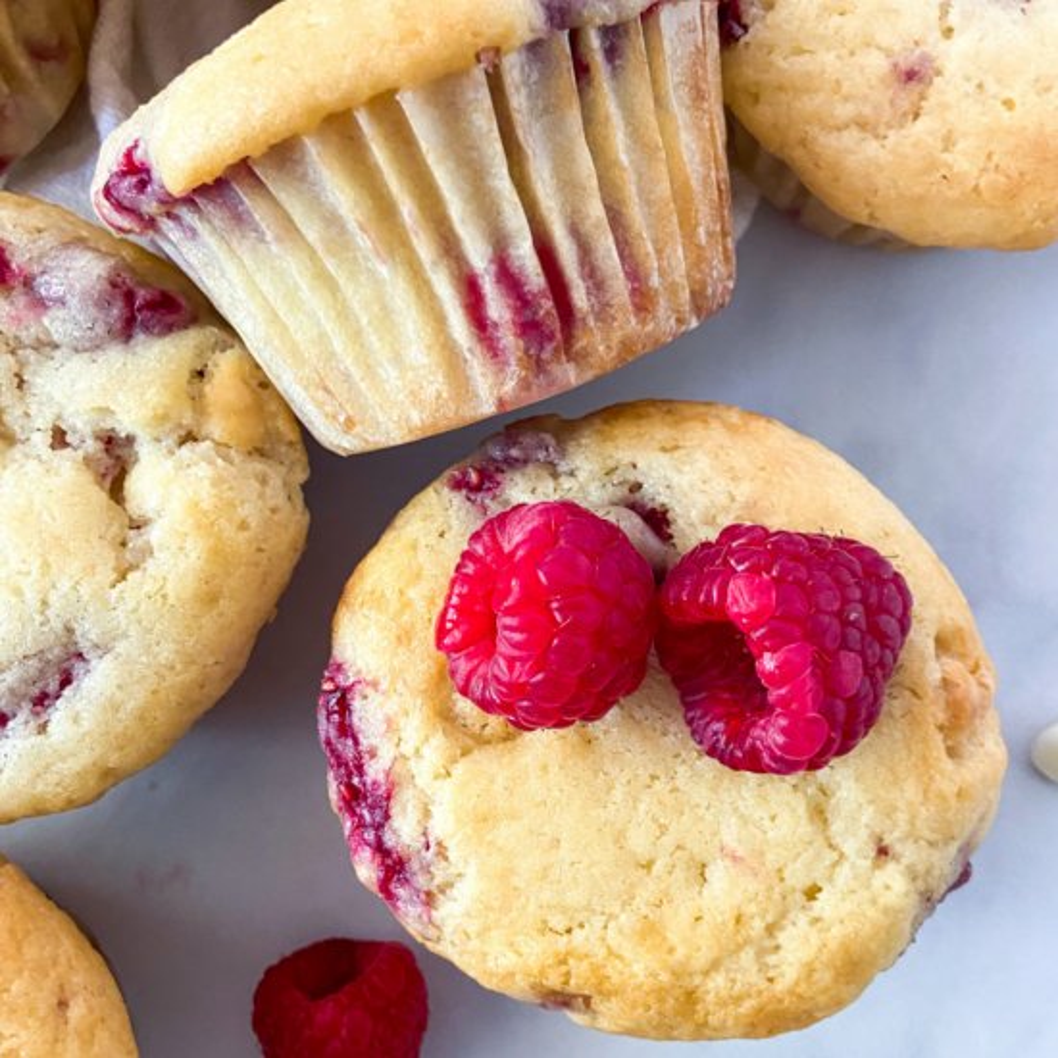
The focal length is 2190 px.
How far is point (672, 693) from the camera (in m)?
0.228
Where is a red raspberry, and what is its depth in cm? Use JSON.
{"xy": [781, 645], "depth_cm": 20.7}
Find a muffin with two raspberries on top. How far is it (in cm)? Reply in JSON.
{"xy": [660, 720], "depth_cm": 22.8}
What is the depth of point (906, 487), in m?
0.269
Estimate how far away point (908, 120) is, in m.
0.236
